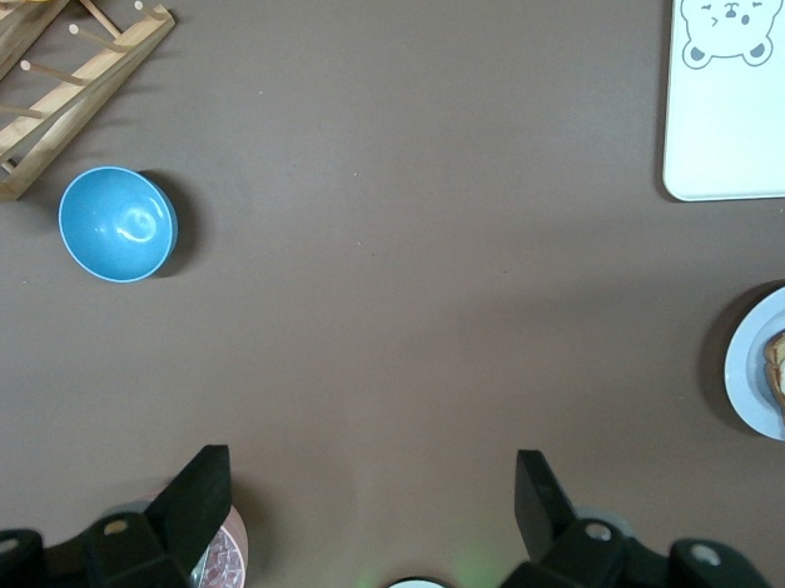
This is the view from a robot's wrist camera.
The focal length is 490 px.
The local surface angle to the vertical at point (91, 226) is 48°.
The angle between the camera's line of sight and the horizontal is 79°.
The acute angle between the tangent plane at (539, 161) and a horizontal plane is 0°.
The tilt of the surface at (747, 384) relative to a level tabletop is 9°.
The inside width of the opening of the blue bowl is 12.5 cm.
